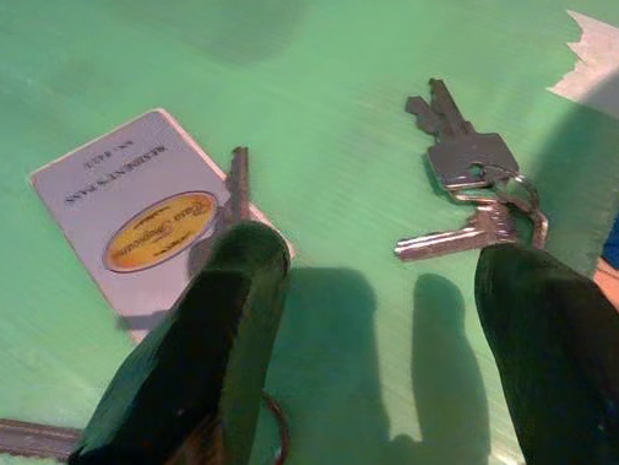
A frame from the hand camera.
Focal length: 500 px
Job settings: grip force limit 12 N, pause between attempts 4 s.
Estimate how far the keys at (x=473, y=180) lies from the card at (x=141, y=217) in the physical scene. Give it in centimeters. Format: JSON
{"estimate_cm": 10.5}
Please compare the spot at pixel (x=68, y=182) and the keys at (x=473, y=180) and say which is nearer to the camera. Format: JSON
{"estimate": "keys at (x=473, y=180)"}
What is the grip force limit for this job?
12 N
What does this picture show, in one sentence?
It shows a gripper's two dark fingers above some metal keys and a pale card on a green surface.
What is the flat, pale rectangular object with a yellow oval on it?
It is a resident's pass card.
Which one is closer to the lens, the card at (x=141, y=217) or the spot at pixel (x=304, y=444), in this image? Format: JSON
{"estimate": "spot at pixel (x=304, y=444)"}
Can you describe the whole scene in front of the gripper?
Two dark, rounded gripper fingers reach over a green surface and cast shadows on it. A pale card with a yellow oval logo lies on the left, with a key partly over it, and a bunch of metal keys on a ring lies on the right. A torn whitish piece sits at the upper right edge, and part of another metal object shows at the lower left.
